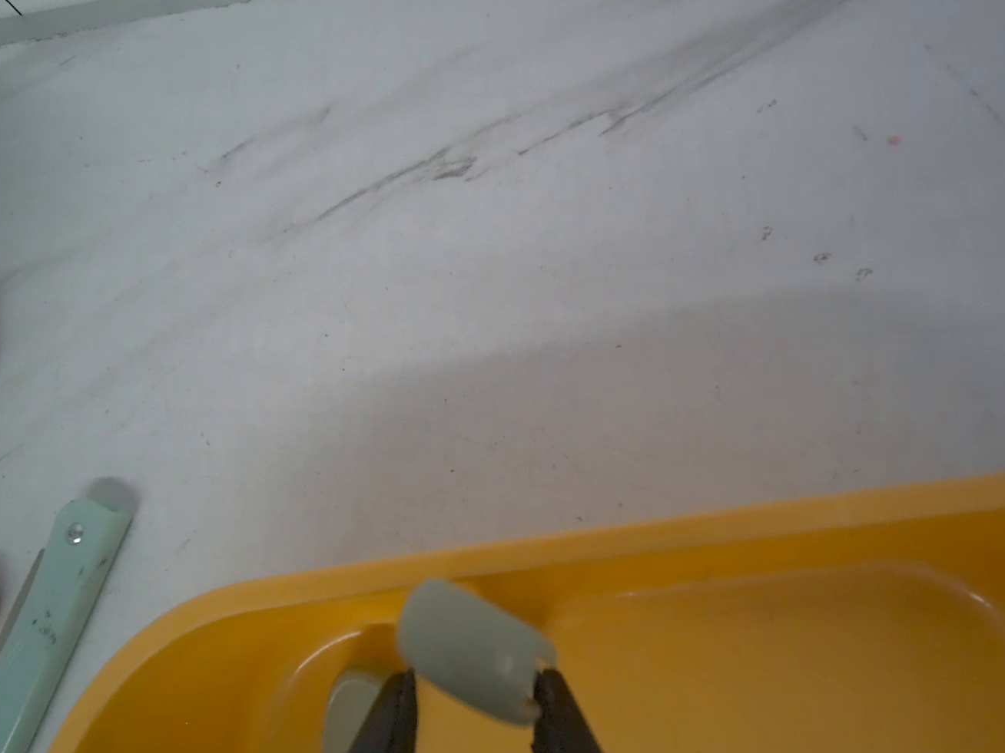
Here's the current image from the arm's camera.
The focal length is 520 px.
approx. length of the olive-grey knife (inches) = 1.0
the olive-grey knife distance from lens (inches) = 3.3
